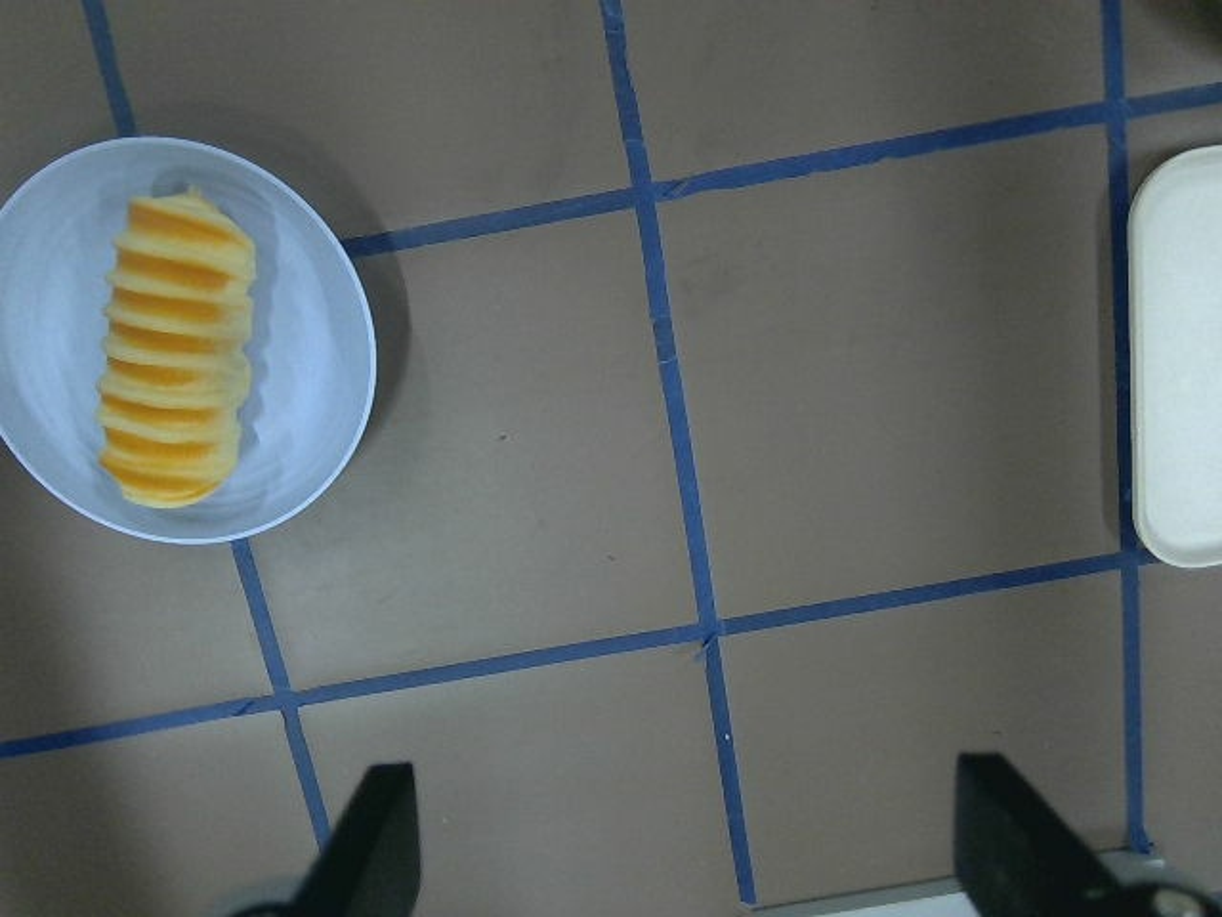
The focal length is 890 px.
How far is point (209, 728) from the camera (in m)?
0.513
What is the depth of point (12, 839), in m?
0.529
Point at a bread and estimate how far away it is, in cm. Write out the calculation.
Pixel: (176, 348)
Endpoints: (164, 509), (193, 190)
Span in pixels = √((193 - 164)² + (509 - 190)²) = 320 px
Real span ≈ 15.7 cm
Distance from the camera = focal length × real span / span in pixels = 890 × 15.7 / 320 = 43.7 cm
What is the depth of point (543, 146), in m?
0.440
